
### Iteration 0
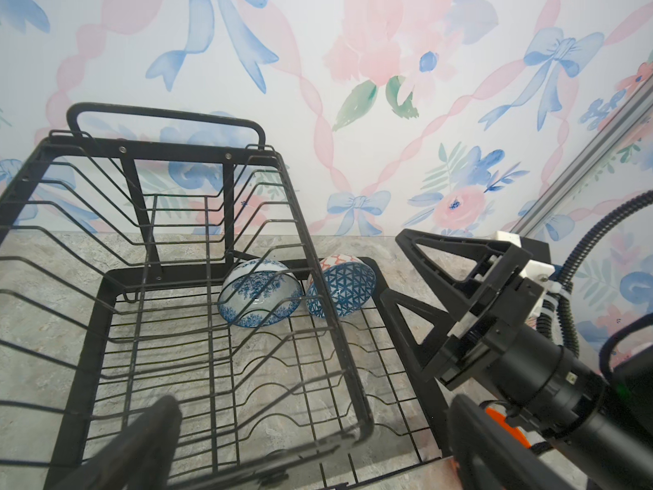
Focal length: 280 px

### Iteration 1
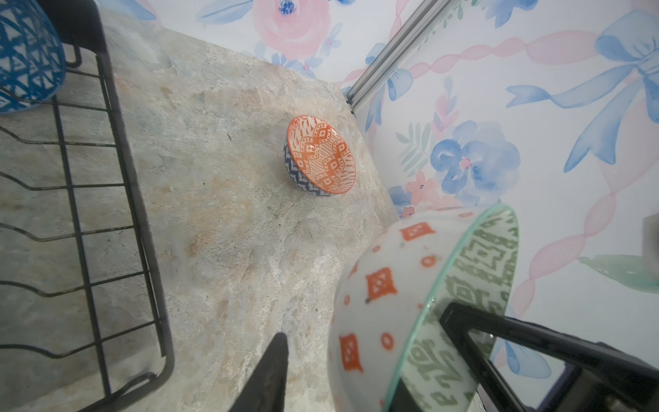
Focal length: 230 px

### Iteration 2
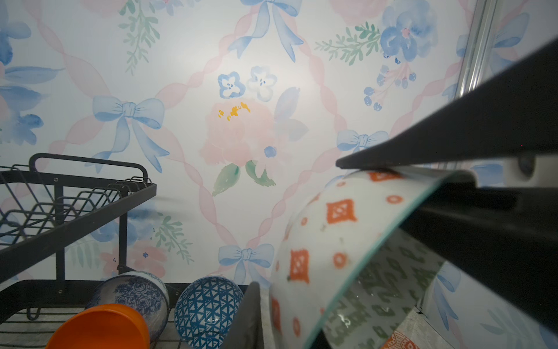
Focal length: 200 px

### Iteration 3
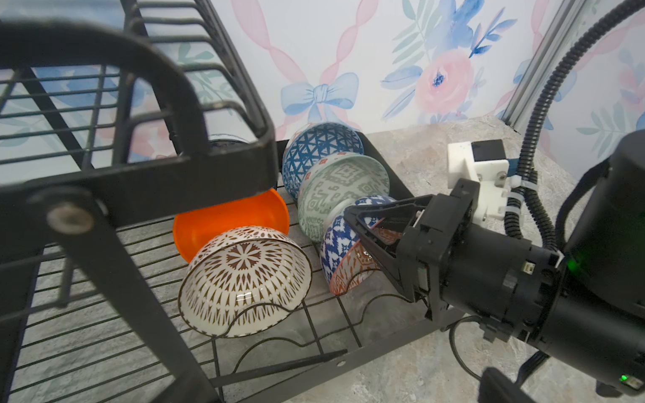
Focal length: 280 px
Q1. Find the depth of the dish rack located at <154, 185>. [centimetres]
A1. 7.8 cm

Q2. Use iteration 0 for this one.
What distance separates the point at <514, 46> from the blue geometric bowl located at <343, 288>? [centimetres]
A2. 45.9 cm

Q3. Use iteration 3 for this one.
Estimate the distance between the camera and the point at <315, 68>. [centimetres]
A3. 48.0 cm

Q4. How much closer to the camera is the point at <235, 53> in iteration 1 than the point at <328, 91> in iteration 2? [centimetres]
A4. 11.4 cm

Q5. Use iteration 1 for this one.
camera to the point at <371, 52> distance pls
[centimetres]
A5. 51.2 cm

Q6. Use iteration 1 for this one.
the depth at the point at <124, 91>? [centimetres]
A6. 24.5 cm

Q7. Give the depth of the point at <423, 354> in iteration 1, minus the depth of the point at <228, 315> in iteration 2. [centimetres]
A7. -22.2 cm

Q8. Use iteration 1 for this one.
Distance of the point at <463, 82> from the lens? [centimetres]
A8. 44.0 cm

